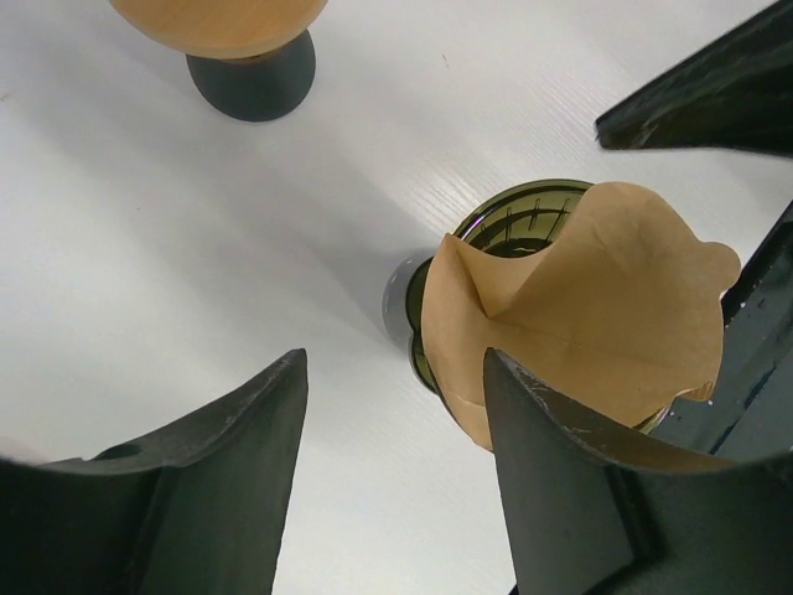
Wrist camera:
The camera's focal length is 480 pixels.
What is the Euclidean distance from the gripper fingertips to the brown paper coffee filter? About 0.084 m
